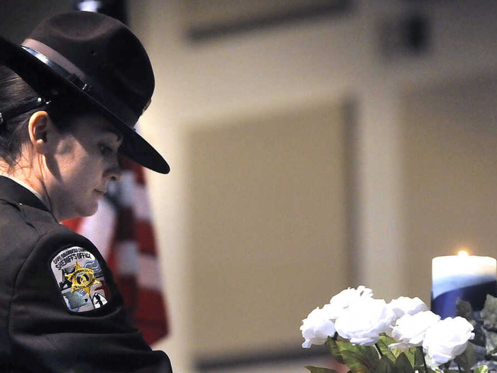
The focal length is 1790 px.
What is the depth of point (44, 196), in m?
2.849
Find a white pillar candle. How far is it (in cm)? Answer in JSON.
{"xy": [462, 271], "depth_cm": 297.9}
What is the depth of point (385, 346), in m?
2.746
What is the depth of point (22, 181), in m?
2.853
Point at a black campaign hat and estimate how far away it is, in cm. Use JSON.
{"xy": [85, 70], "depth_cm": 281.2}
